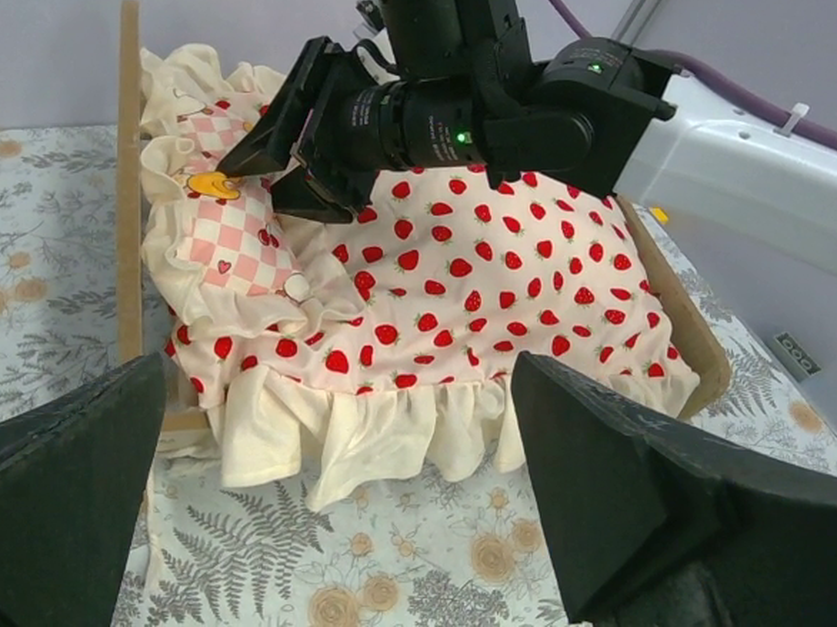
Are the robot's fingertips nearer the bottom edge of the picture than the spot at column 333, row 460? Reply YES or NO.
NO.
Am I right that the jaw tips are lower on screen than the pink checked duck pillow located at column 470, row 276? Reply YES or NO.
YES.
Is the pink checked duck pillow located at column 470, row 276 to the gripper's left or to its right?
Right.
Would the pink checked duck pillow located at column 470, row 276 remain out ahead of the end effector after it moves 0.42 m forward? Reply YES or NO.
NO.
